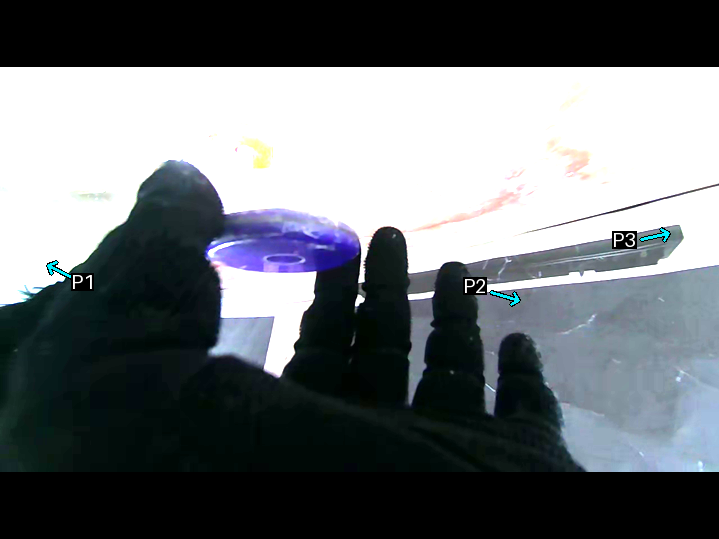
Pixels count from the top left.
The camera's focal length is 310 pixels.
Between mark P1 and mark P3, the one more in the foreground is mark P3.
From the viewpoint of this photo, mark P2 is 48.7 centimeters away.
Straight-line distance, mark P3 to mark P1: 99.1 centimeters.
